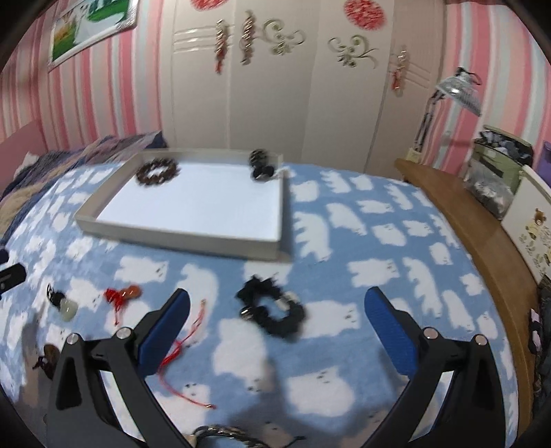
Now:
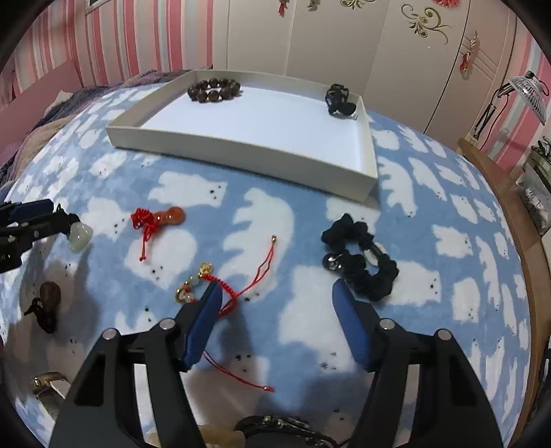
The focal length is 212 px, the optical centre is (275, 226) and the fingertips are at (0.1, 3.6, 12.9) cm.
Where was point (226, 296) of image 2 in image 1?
[174, 345]
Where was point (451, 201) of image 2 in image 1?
[372, 233]
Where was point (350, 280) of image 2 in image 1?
[262, 324]
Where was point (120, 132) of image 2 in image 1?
[86, 223]
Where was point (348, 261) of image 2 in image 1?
[256, 311]
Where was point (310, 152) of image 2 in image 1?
[226, 230]
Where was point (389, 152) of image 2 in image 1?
[306, 204]
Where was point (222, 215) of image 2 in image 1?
[166, 288]
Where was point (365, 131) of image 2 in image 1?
[280, 194]
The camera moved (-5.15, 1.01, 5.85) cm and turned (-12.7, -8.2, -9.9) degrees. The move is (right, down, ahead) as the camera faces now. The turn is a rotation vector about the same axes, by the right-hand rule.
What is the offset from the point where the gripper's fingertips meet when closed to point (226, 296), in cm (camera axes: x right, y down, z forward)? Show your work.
Match in image 1: (174, 345)
Lens distortion: too large to triangulate
Depth by eye ≈ 13.5 cm
Right of the camera ≈ -3.3 cm
Down from the camera ≈ 4.7 cm
Offset = (right, down, depth) − fingertips = (-3.3, 4.7, 13.5) − (0.1, 3.6, 12.9) = (-3.4, 1.1, 0.6) cm
Would closing now pinch that exact spot? maybe
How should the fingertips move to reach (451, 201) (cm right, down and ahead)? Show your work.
Match in image 1: (372, 233)
Lens distortion: too large to triangulate
Depth by eye ≈ 21.8 cm
Right of the camera ≈ 24.3 cm
Down from the camera ≈ -3.4 cm
Offset = (right, down, depth) − fingertips = (24.3, -3.4, 21.8) − (0.1, 3.6, 12.9) = (24.2, -7.0, 8.9) cm
Would closing now pinch that exact spot? no
